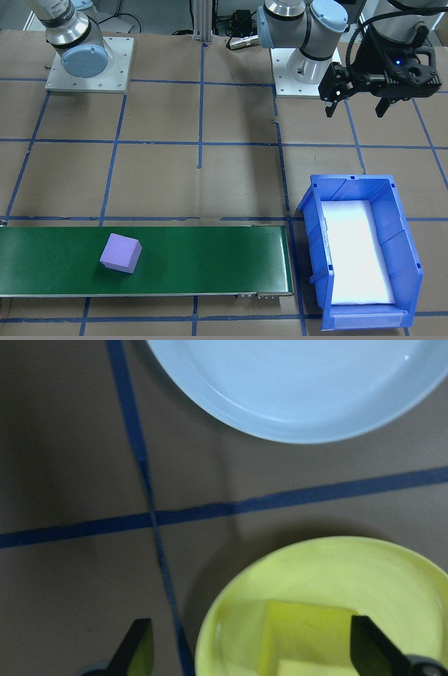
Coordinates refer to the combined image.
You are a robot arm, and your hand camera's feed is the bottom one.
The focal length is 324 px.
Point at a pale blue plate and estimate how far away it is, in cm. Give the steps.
Pixel: (300, 390)
Opposite edges: (183, 392), (430, 392)
Size in the image = 430 - 183 = 247 px
Actual size ≈ 13.9 cm
Distance from the camera = focal length * actual size / size in the image = 324 * 13.9 / 247 = 18.2 cm
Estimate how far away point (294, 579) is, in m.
0.223
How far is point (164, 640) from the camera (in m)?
0.240
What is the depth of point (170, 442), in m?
0.205
